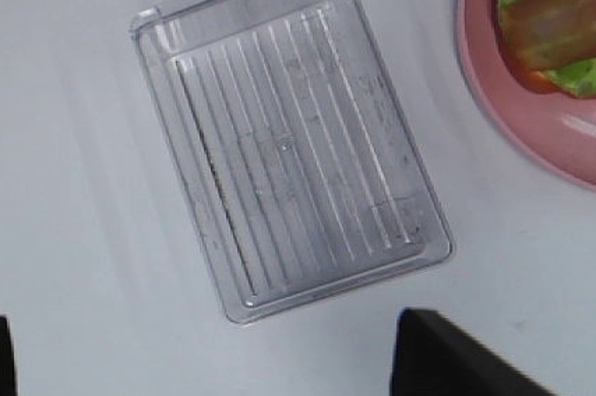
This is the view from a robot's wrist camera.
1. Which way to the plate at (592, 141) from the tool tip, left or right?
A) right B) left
A
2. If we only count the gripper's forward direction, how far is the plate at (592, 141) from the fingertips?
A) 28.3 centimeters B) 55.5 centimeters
A
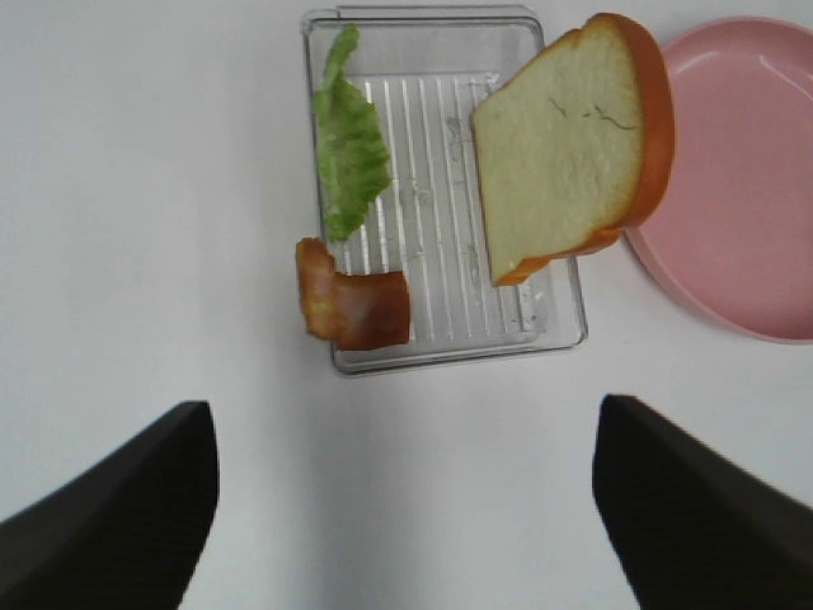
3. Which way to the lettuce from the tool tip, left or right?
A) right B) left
B
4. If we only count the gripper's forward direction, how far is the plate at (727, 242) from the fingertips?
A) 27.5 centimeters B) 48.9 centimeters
A
